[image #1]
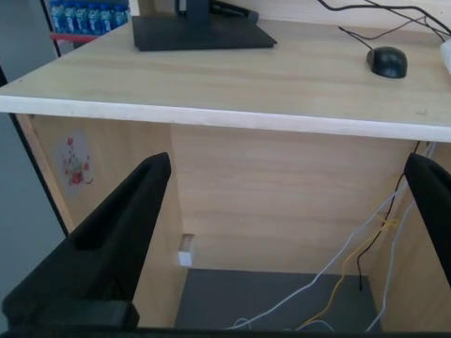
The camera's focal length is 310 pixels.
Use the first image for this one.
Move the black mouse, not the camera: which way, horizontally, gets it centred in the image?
left
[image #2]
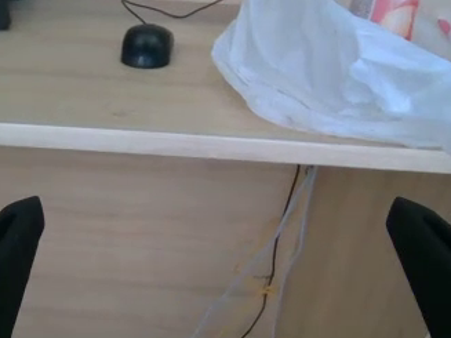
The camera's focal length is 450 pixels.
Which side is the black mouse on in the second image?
left
